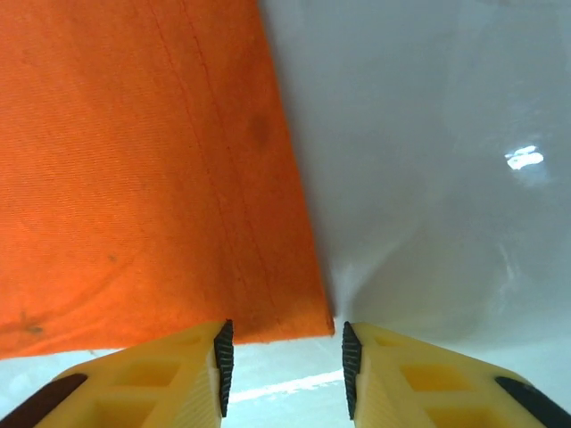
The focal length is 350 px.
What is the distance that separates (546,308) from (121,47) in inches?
4.54

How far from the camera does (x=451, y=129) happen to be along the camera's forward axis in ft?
0.229

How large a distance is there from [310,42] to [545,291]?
0.077m

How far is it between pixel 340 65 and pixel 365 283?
0.173 feet

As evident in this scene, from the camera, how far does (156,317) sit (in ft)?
0.362

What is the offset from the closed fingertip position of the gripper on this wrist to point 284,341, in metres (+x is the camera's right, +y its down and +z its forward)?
(-0.001, 0.005, 0.013)

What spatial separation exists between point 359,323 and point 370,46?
0.064 metres

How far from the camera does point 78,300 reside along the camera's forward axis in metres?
0.114

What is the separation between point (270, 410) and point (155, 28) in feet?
0.397

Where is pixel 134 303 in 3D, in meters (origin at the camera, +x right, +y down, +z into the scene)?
(-0.047, 0.028, 0.110)

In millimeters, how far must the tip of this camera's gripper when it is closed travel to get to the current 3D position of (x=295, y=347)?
15

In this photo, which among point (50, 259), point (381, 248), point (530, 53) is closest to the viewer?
point (530, 53)

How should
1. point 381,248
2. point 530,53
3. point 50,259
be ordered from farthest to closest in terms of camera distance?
1. point 50,259
2. point 381,248
3. point 530,53

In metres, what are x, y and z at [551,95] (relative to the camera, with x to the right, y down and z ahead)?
(0.049, -0.022, 0.064)

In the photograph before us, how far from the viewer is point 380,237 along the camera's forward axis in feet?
0.274

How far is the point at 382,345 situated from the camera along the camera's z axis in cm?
7.7

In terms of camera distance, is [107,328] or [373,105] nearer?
[373,105]

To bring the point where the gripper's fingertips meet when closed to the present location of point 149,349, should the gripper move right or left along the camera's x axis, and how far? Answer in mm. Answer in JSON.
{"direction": "left", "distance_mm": 30}

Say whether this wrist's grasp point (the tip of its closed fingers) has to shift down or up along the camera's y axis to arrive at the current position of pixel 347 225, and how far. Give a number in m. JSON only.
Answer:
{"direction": "up", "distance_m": 0.031}

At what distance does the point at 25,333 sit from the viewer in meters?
0.129

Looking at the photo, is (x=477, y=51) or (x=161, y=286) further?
(x=161, y=286)

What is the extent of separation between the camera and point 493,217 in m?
0.076

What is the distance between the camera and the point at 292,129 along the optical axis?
0.077 m

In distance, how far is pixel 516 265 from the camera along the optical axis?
80 millimetres

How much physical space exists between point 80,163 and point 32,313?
68 millimetres

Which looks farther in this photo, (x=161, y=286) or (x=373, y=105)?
(x=161, y=286)

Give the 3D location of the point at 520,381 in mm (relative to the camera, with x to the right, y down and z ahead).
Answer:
(42, 30, 62)
